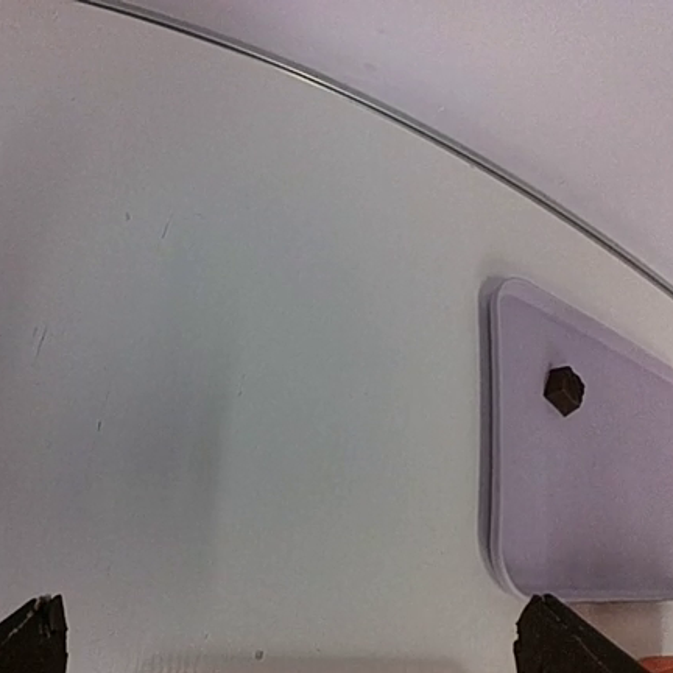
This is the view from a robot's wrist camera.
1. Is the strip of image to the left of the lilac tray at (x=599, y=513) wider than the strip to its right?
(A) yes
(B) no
(A) yes
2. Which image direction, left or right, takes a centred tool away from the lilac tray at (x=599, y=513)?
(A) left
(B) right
(A) left
